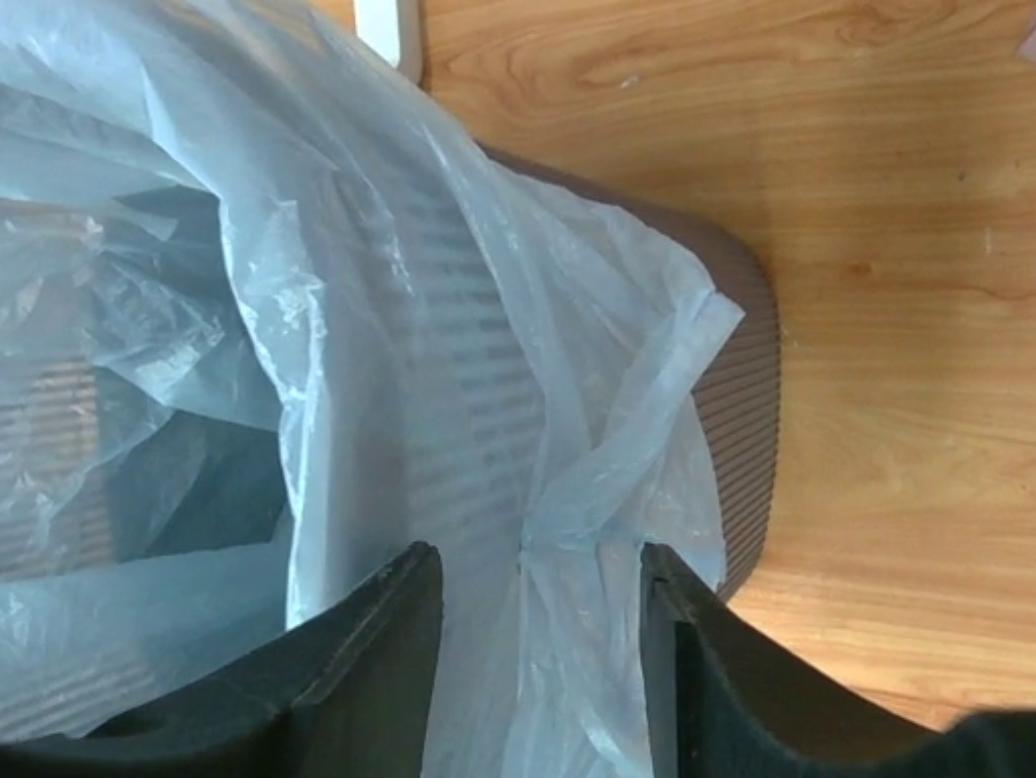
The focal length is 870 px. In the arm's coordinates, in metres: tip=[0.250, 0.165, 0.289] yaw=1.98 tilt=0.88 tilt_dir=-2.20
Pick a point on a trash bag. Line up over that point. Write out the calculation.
Trash bag: pixel (174, 340)
Going straight down, the gripper lands at: (656, 513)
Offset right in the picture ~ -0.219 m
Offset up in the picture ~ 0.034 m
Picture right, in the arm's axes = (cos(yaw), sin(yaw)) = (cos(1.98), sin(1.98)) = (-0.398, 0.917)
Picture up, in the arm's axes = (-sin(yaw), cos(yaw)) = (-0.917, -0.398)
Move = offset right * picture right + offset up * picture up = -0.219 * (-0.398, 0.917) + 0.034 * (-0.917, -0.398) = (0.056, -0.214) m
Target = tip + move = (0.250, 0.165) + (0.056, -0.214) = (0.306, -0.049) m
Distance to move = sqrt(0.056**2 + (-0.214)**2) = 0.221 m
Already lined up (within 0.02 m)? 0.221 >= 0.02, so no
